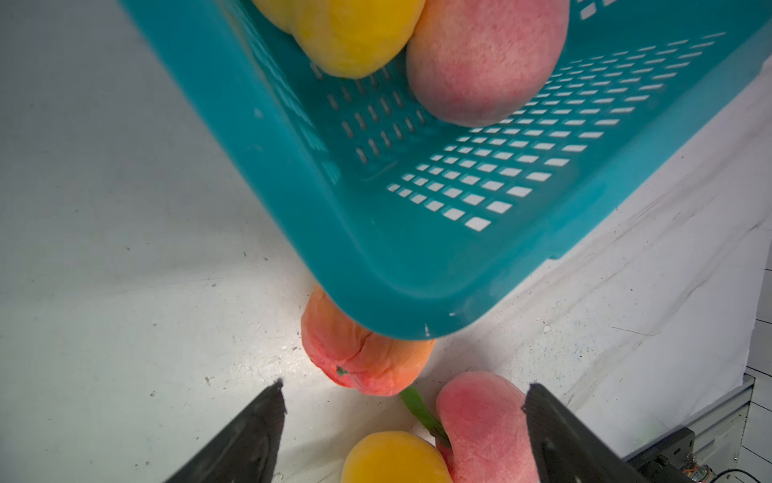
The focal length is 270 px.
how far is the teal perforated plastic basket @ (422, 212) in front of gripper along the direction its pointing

~0.041 meters

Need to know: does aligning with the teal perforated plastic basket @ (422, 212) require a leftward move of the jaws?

no

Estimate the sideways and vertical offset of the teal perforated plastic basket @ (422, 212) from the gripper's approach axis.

right by 0.011 meters, up by 0.048 meters

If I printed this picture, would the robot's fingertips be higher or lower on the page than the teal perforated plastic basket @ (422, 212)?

lower

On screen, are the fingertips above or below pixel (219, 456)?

above

